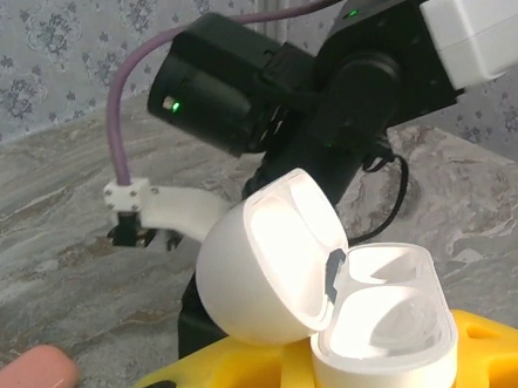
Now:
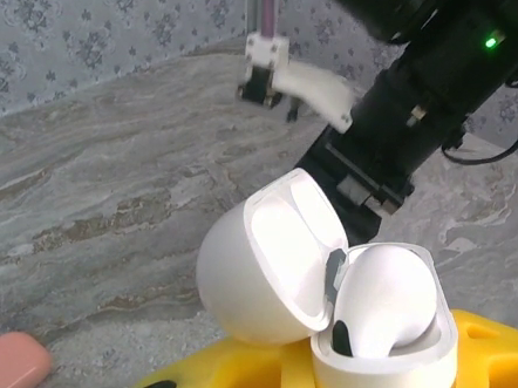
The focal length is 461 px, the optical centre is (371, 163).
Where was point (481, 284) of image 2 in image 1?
[487, 294]
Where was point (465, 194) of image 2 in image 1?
[472, 205]
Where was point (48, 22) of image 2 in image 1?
[68, 45]
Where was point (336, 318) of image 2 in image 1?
moved
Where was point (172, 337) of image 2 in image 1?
hidden
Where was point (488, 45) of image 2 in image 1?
moved
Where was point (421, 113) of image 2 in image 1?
moved
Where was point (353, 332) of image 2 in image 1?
moved
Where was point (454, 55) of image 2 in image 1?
moved
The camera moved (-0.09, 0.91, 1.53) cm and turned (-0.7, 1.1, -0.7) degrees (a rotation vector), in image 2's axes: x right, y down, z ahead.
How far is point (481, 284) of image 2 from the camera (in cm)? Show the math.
In image 1: (487, 294)
Lens distortion: small
With the camera's turn undone = (487, 294) rotated by (0.7, -1.1, 0.7) degrees = (476, 289)
Parallax in x = 476 - 481 = -5 px, too small to triangulate
Depth by eye ≈ 45.6 cm
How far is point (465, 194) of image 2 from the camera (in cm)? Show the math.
In image 1: (472, 205)
Lens distortion: small
With the camera's turn undone = (472, 205) rotated by (0.7, -1.1, 0.7) degrees = (462, 200)
Parallax in y = 200 - 194 = 6 px, too small to triangulate
Depth by eye ≈ 57.0 cm
